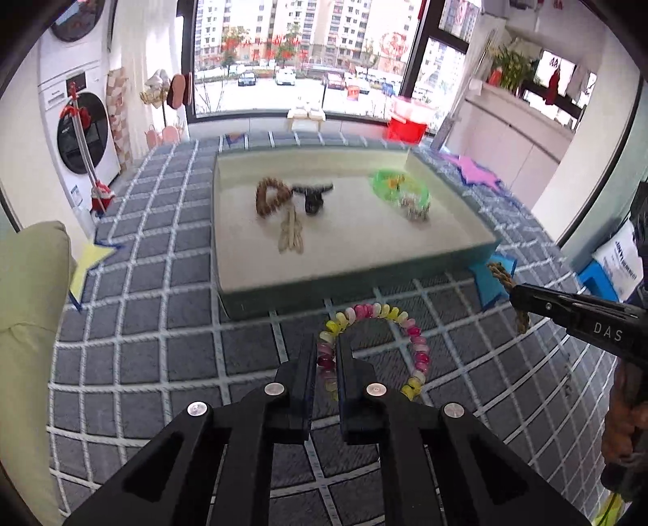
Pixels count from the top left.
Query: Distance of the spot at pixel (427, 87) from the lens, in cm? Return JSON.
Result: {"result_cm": 157.5}
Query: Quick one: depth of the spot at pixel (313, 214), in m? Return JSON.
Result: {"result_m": 0.249}
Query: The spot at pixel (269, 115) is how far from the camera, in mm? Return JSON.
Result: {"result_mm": 1602}
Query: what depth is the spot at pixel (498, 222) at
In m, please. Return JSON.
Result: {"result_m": 0.326}
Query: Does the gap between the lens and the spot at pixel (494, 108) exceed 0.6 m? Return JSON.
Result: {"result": true}
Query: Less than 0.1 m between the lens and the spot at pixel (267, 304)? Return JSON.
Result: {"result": false}
